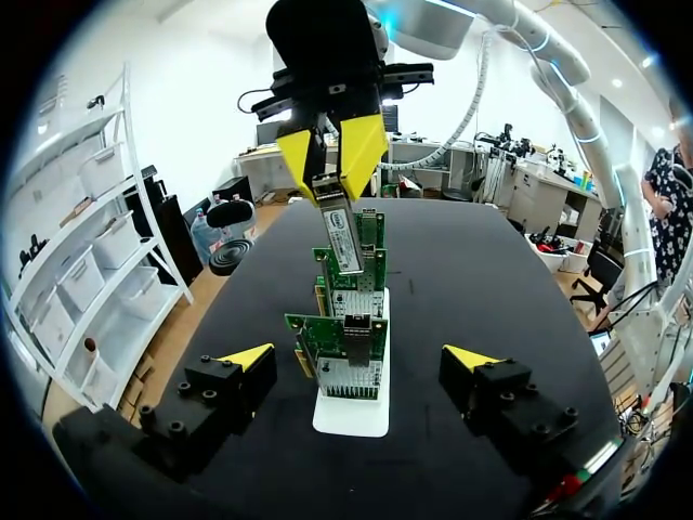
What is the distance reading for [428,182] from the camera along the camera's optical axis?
2653 millimetres

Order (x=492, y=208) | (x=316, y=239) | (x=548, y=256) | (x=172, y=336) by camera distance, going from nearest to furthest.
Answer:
(x=316, y=239)
(x=492, y=208)
(x=172, y=336)
(x=548, y=256)

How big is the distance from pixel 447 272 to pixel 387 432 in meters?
0.298

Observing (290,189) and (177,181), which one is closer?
(177,181)

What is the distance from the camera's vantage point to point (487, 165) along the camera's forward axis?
2060 millimetres

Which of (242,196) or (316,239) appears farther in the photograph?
(242,196)

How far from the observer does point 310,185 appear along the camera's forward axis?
0.100 meters

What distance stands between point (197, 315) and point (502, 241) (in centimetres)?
171.7

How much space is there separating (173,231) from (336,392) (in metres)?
1.835

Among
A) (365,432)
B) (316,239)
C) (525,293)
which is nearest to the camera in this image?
(365,432)

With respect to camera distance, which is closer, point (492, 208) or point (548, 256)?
point (492, 208)

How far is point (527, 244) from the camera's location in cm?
47.1

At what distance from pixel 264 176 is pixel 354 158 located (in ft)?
11.277

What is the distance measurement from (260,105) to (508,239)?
0.584 m

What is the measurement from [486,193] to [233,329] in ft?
8.762

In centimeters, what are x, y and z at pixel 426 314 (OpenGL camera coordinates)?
(10.3, -7.4, -32.6)

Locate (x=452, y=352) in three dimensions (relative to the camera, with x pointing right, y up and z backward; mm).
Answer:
(43, -40, -92)

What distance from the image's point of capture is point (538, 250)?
1415 mm

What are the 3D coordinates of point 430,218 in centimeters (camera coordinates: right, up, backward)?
(19.7, 12.6, -58.3)

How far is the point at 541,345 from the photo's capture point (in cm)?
24.9

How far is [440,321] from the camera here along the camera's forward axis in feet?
1.026

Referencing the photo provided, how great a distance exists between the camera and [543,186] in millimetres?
1314

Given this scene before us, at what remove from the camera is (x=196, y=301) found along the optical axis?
1.383 m
